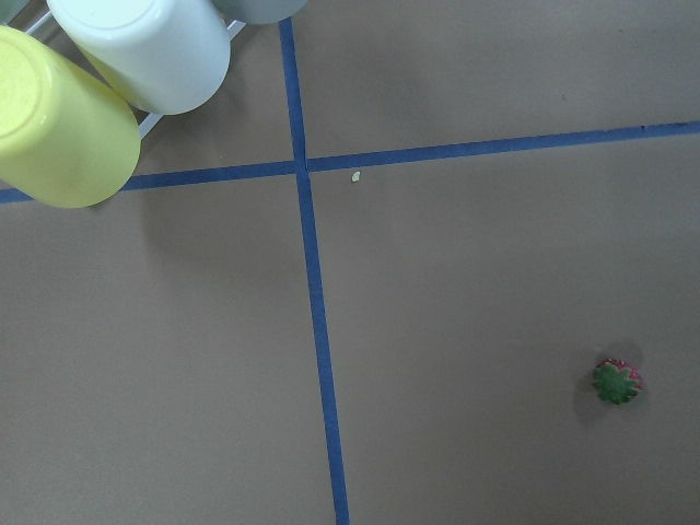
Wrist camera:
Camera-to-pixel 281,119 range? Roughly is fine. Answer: 374 millimeters
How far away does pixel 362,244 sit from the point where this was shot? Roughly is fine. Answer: 375 millimeters
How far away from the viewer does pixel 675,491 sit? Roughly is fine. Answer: 383 millimeters
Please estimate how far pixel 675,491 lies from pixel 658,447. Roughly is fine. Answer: 36 millimeters
